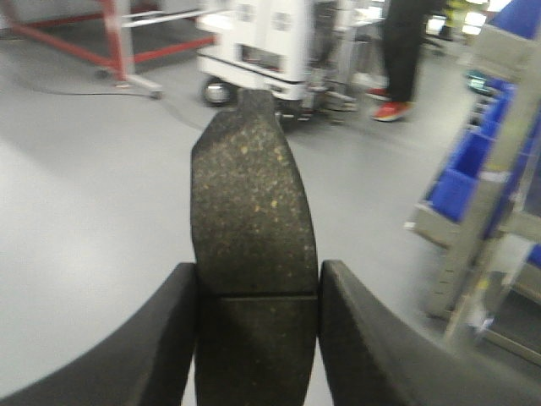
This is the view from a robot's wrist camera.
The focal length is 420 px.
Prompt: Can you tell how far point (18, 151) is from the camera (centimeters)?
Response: approximately 206.8 cm

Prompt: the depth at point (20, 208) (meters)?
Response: approximately 1.714 m

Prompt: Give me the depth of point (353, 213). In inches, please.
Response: approximately 73.9 in

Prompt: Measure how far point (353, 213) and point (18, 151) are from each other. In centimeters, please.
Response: approximately 164.9 cm

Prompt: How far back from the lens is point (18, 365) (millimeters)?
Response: approximately 1156 mm

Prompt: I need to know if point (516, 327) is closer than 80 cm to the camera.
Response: no

